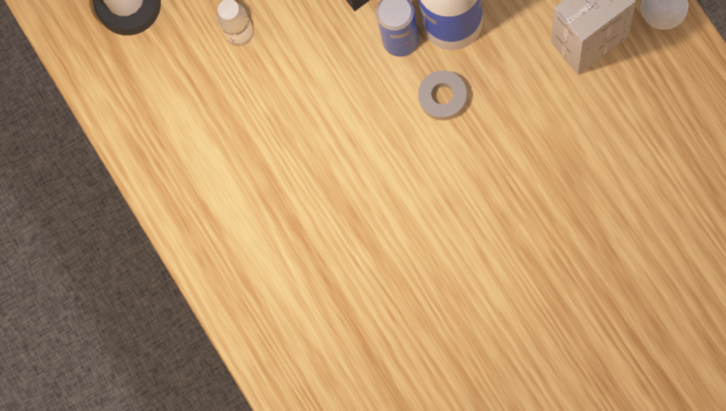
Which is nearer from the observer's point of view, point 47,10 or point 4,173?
point 47,10

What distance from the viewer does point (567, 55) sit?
8.054 feet

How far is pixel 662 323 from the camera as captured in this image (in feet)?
7.852

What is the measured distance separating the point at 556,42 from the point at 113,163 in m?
0.666

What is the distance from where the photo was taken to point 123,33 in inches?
99.80

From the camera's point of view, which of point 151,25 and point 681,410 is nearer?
point 681,410

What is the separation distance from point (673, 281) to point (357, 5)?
605mm

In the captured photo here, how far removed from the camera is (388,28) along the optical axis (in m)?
2.379

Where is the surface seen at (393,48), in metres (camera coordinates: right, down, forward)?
(0.044, -0.226, 2.465)

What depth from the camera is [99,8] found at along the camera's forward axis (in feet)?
8.275

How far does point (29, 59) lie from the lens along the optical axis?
3270mm

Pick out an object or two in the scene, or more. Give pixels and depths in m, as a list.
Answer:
- can [397, 26]: 2.376 m

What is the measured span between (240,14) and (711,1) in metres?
1.112

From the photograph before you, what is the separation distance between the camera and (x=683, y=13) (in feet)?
7.987

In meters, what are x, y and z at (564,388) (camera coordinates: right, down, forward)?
(0.280, 0.254, 2.385)

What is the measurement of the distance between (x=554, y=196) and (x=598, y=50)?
21.5cm

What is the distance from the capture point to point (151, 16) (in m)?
2.522

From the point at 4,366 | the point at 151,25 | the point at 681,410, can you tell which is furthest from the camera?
the point at 4,366
